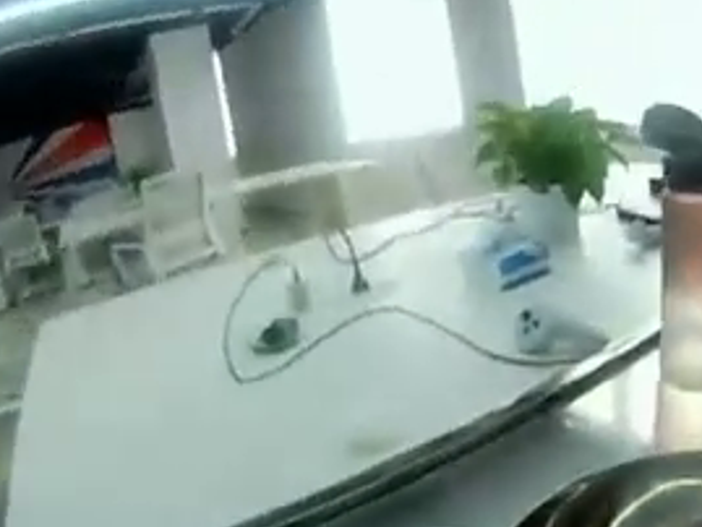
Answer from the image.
Input: Depth to the point at <369, 275>, please. Measure in cm.
Output: 114.3 cm
Input: Depth to the point at <575, 236>, please. Measure in cm.
Output: 116.7 cm
Input: Depth to the point at <601, 79>, please. Measure in cm.
Output: 287.7 cm
Input: Depth to the point at <395, 165>, please. Measure in cm.
Output: 432.9 cm
